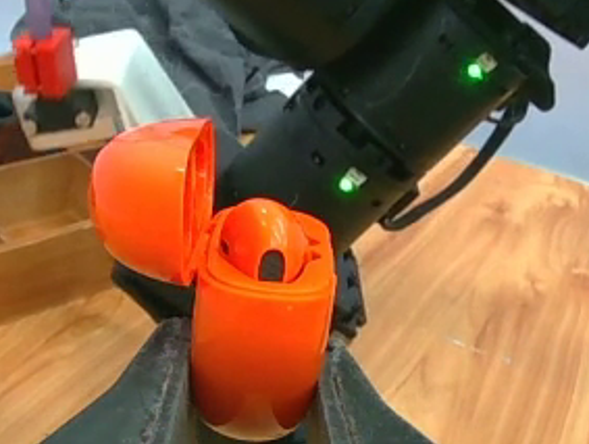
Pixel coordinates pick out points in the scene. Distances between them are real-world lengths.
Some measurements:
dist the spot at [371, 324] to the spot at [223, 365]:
389 mm
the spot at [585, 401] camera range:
460 mm
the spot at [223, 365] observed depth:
114 mm
